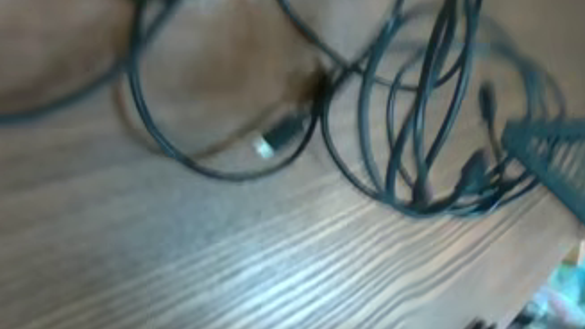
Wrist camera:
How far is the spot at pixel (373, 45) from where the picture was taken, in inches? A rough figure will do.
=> 14 inches
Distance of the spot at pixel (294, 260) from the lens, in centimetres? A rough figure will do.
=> 33 centimetres
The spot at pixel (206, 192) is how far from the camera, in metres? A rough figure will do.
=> 0.27 metres
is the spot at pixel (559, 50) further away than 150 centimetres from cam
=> No
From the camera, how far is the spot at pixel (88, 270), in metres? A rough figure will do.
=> 0.23 metres
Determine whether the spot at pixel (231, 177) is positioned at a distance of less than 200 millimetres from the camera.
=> No
